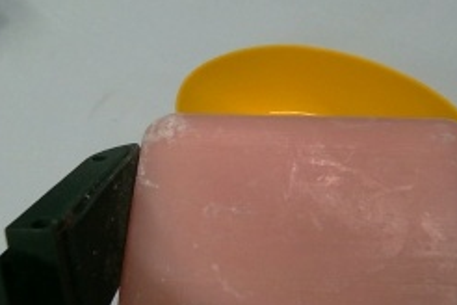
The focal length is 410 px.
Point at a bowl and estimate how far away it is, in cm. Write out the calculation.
Position in the image: (307, 84)
Edges: (190, 73), (450, 100)
Apparent size = sqrt((450 - 190)^2 + (100 - 73)^2) = 261 px
True size ≈ 10.8 cm
Distance from the camera = focal length * true size / apparent size = 410 * 10.8 / 261 = 17.0 cm
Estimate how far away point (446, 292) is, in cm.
7.2
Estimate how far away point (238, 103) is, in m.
0.187
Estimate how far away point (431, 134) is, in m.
0.086
